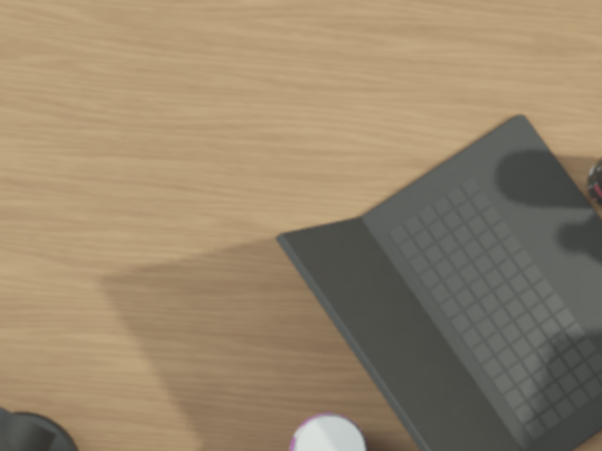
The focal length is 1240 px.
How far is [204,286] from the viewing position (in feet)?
4.305

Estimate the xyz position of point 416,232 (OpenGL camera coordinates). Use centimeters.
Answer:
(12.3, -0.7, -132.2)

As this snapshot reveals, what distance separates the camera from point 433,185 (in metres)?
1.335

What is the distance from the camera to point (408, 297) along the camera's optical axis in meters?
1.286

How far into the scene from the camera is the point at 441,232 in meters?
1.322

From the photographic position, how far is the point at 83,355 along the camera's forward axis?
1.291 m

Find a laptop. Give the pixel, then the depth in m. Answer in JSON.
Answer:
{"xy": [493, 314], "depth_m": 1.303}

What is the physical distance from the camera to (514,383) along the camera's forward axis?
1.288 meters

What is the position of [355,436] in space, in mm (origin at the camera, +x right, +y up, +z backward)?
(51, -199, -1169)

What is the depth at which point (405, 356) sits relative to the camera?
46.66 inches

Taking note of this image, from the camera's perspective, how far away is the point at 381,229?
1321mm
